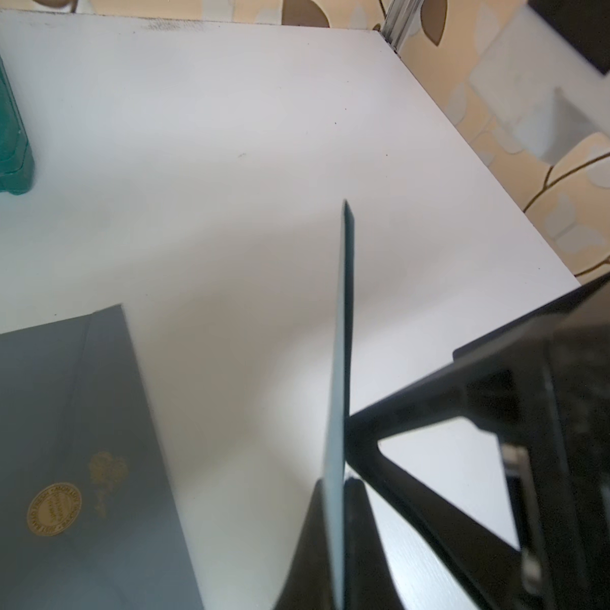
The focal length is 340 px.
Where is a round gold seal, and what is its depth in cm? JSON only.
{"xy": [55, 507], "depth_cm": 19.5}
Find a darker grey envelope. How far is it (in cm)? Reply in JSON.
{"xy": [31, 407], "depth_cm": 21.0}
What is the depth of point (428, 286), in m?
0.375
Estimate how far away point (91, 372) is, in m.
0.229
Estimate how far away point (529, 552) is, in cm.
7.8
